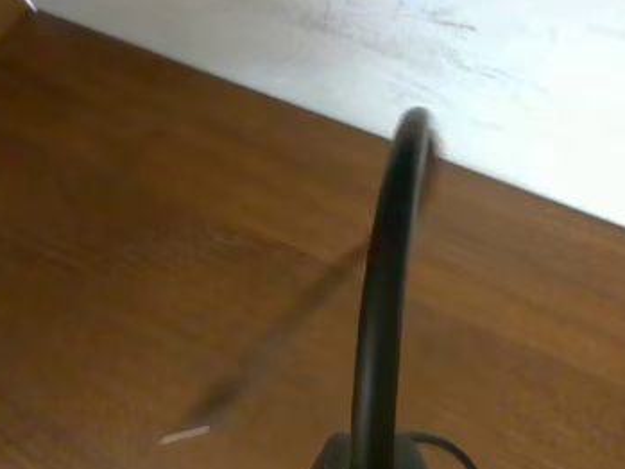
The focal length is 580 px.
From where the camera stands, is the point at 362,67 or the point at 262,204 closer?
the point at 362,67

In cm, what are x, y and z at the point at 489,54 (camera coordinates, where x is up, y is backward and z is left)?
(14.1, -44.8, -13.9)

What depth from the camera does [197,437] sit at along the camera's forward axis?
491 millimetres

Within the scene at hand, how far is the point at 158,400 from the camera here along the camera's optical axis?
510mm

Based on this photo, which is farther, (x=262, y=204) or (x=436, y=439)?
(x=262, y=204)

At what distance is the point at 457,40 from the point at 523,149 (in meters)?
0.126

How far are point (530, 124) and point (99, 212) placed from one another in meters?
0.422

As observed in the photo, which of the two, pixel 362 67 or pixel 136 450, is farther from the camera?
pixel 362 67

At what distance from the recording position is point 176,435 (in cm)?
49.4

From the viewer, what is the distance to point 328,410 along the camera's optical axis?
48.8 centimetres

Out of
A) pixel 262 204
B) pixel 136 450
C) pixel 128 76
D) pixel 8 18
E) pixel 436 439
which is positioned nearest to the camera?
pixel 436 439

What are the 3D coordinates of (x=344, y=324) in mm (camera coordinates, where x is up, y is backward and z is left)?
(-82, -521, -30)

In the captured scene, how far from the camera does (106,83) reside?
68.8cm

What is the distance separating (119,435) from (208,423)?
0.075m

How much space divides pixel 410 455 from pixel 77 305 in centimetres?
53.2

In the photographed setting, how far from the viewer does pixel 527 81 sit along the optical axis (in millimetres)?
448

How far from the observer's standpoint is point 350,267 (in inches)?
21.56

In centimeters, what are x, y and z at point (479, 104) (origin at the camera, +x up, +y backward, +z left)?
(11.3, -50.0, -14.6)

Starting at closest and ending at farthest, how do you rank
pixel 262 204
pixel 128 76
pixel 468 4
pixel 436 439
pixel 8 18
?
pixel 468 4 < pixel 436 439 < pixel 262 204 < pixel 128 76 < pixel 8 18

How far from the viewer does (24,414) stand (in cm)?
52.0

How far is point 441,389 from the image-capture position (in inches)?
19.03

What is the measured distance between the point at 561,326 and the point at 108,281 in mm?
421

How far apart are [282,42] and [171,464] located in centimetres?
39.0
